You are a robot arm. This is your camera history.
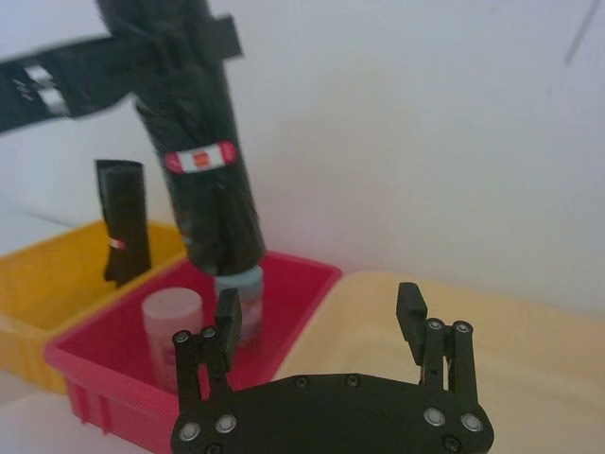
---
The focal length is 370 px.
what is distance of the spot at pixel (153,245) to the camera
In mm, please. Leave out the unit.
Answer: 497
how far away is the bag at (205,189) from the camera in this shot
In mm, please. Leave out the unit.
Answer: 197
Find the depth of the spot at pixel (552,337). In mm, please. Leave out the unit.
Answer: 354
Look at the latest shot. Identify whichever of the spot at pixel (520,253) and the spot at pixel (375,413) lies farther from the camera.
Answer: spot at pixel (520,253)
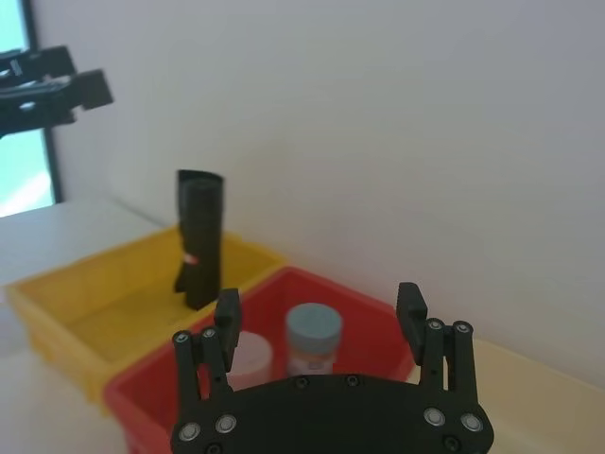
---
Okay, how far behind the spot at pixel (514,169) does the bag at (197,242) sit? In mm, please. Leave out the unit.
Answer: 78
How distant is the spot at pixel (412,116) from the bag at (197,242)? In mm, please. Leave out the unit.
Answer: 247
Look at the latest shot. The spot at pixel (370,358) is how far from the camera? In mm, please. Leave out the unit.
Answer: 386
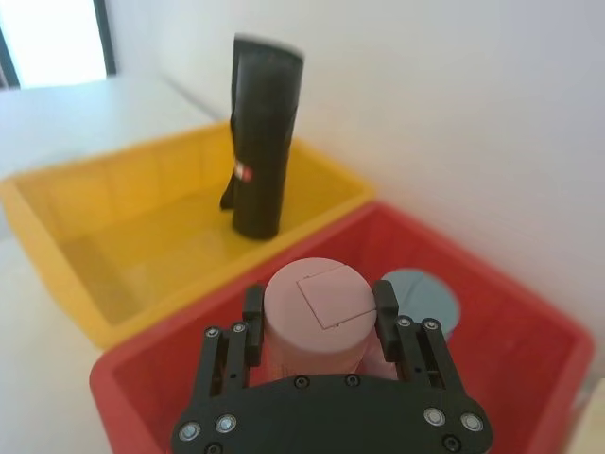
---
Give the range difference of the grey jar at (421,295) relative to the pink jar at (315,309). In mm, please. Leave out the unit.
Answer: 49
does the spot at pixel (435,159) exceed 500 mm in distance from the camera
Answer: nope
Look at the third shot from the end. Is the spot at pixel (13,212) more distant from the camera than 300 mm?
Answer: yep
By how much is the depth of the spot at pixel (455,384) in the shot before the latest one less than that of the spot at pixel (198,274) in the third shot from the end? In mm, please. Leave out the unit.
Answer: 304
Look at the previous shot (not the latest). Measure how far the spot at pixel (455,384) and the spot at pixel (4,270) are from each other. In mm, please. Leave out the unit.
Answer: 566
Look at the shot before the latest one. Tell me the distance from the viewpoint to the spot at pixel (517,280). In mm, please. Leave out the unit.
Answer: 339
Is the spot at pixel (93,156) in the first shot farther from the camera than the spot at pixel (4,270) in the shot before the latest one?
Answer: yep
